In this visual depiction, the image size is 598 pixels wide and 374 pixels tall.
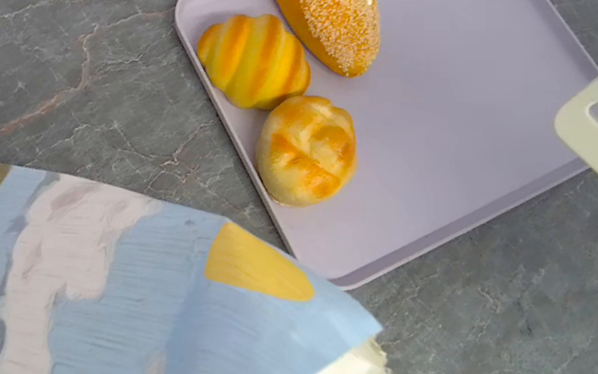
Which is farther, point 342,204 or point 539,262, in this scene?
point 539,262

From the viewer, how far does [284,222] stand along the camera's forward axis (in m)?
0.404

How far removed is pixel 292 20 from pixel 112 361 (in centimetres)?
38.1

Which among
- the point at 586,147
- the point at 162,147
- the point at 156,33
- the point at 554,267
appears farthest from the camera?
the point at 554,267

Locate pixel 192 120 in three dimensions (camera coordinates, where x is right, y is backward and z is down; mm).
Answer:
(-86, -407, -50)

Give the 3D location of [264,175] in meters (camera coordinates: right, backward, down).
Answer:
(-0.028, -0.390, -0.008)

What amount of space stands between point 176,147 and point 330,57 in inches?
6.04

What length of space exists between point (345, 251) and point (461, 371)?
119 millimetres

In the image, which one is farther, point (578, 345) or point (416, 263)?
point (578, 345)

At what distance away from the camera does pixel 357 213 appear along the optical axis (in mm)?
435

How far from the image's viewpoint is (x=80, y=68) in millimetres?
383

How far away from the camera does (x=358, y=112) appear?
1.558 ft

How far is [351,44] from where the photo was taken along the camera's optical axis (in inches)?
18.05

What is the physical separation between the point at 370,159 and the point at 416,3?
0.177 m

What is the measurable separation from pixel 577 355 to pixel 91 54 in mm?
448

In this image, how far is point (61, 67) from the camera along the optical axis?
376mm

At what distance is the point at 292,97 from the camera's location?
0.405 metres

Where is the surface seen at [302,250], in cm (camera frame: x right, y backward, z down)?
(0.0, -40.1, 4.6)

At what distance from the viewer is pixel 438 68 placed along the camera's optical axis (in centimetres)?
53.2

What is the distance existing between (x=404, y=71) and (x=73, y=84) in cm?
29.7

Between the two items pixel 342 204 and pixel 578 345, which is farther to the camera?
pixel 578 345

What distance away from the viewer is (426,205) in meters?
0.466

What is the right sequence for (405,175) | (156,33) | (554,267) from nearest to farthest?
1. (156,33)
2. (405,175)
3. (554,267)
